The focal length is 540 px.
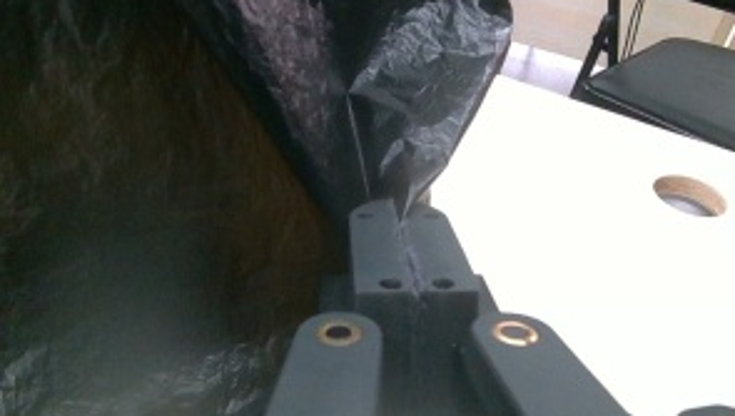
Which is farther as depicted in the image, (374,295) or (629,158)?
(629,158)

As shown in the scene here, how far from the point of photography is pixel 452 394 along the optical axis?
3.22 inches

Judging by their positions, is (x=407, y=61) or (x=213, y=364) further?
(x=213, y=364)

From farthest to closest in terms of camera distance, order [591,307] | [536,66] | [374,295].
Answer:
1. [536,66]
2. [591,307]
3. [374,295]

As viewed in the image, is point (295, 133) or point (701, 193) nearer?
point (295, 133)

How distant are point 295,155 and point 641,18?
155.9 centimetres

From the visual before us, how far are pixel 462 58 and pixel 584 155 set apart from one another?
1.125ft

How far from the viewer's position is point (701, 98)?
1.02 m

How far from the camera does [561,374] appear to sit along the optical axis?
0.203ft

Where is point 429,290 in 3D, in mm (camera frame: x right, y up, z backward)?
(9, -12, -80)

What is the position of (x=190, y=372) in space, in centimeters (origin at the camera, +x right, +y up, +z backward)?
(-5.4, -5.0, -16.1)

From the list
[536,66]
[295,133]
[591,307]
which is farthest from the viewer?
[536,66]

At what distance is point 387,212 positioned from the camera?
0.11 meters

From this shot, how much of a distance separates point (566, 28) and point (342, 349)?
1724mm

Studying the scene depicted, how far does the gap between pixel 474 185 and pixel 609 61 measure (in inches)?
36.21

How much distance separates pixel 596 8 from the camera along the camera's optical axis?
59.88 inches

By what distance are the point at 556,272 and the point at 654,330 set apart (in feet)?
0.20

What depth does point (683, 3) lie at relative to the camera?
1.35 meters

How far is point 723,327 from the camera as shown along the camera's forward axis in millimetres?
309

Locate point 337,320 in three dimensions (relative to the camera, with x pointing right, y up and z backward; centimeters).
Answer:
(-0.4, -1.5, -7.2)

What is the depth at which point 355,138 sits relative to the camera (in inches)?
4.93

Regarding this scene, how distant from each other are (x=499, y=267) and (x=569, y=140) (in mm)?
172

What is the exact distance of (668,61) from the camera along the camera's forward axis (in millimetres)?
1144
